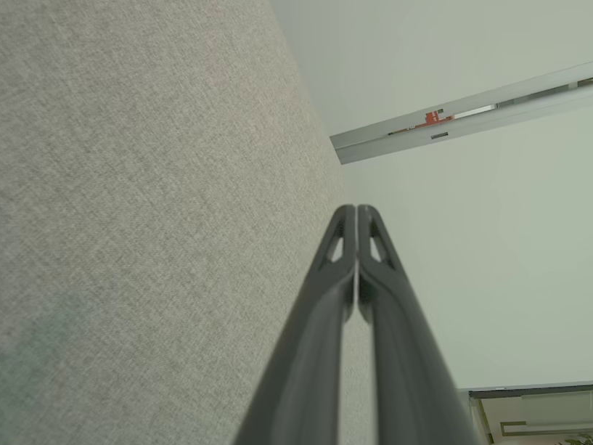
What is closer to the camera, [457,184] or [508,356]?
[457,184]

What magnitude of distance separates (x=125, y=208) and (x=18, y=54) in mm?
72

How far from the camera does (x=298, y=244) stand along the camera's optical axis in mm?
297

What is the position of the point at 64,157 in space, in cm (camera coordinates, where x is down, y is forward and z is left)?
(-2.7, 15.2, 9.3)

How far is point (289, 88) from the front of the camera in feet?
1.136

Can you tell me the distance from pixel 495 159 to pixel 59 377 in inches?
30.07

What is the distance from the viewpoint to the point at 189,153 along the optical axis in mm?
209

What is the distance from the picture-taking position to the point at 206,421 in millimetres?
194

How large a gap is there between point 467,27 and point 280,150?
48.7cm

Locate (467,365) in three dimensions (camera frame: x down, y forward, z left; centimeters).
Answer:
(46.3, 109.8, -55.0)

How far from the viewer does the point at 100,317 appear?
15.7 centimetres

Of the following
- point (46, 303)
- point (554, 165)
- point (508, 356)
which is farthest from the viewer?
point (508, 356)

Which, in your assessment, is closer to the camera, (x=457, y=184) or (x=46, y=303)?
(x=46, y=303)

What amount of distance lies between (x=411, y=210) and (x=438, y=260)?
6.70 inches

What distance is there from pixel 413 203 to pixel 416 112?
22.3 centimetres

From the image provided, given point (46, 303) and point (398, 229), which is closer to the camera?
point (46, 303)

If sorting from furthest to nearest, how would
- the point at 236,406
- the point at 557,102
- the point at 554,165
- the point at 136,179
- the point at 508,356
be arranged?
the point at 508,356 > the point at 554,165 > the point at 557,102 > the point at 236,406 > the point at 136,179

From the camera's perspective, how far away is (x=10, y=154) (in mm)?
137

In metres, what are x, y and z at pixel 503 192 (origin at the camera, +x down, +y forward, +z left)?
(-0.065, 0.724, -0.456)

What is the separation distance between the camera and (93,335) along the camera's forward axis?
0.505ft

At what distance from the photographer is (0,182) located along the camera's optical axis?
0.134 meters

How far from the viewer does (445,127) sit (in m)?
0.675

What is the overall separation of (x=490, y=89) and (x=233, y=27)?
0.537 m
